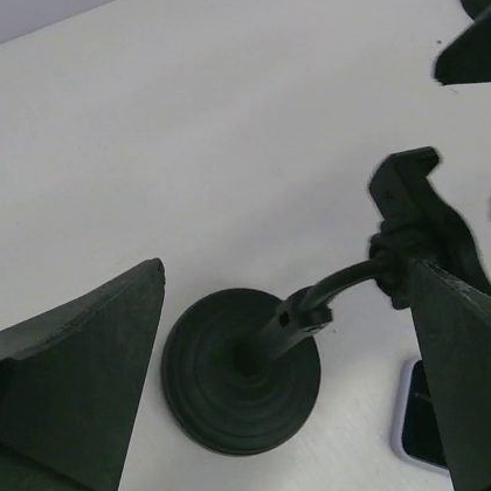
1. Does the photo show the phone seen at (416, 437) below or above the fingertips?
Below
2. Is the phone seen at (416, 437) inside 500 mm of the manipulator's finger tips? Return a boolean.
True
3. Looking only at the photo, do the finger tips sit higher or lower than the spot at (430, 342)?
Higher
